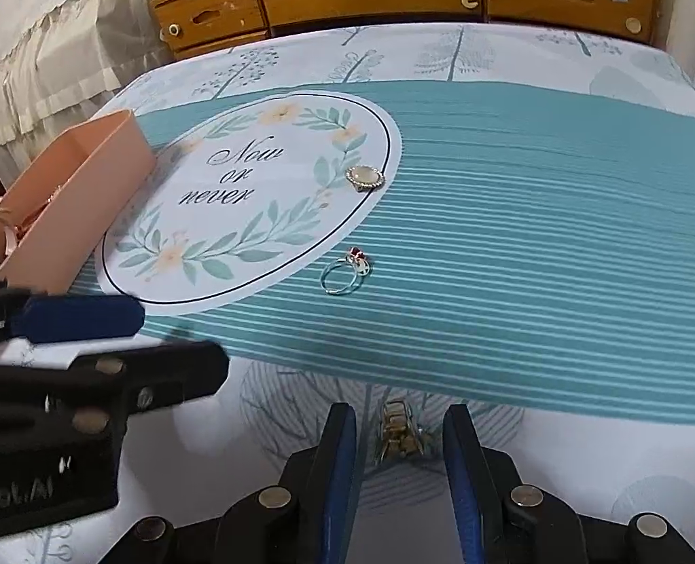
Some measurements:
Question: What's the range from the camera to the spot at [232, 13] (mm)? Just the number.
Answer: 836

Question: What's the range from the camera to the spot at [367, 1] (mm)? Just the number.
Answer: 729

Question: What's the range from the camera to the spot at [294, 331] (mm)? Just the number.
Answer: 156

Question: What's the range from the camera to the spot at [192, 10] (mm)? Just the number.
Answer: 846

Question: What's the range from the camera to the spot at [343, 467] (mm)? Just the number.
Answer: 95

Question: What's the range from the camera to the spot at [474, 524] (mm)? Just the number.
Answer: 68

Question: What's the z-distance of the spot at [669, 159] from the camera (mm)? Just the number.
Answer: 177

